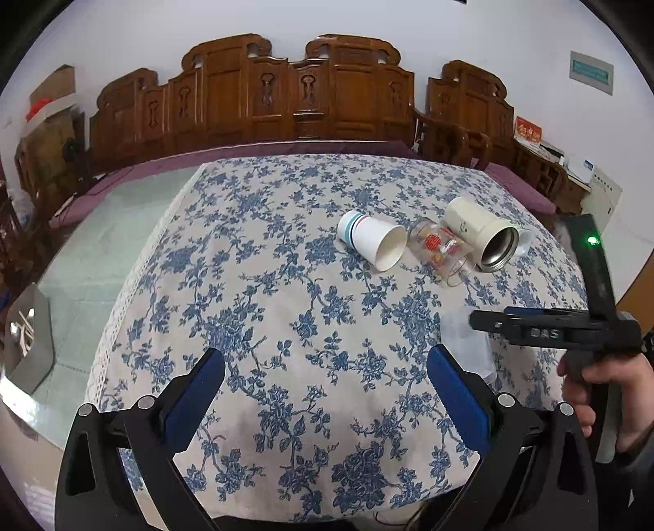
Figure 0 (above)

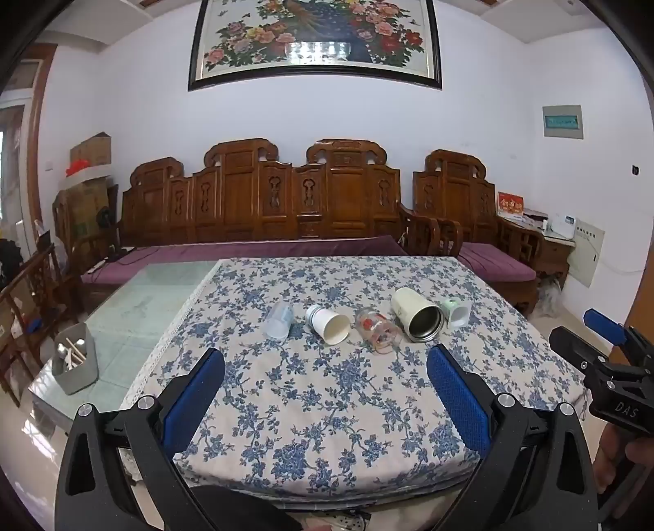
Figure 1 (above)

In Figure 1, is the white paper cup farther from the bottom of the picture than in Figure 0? no
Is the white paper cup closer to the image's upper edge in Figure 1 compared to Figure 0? no
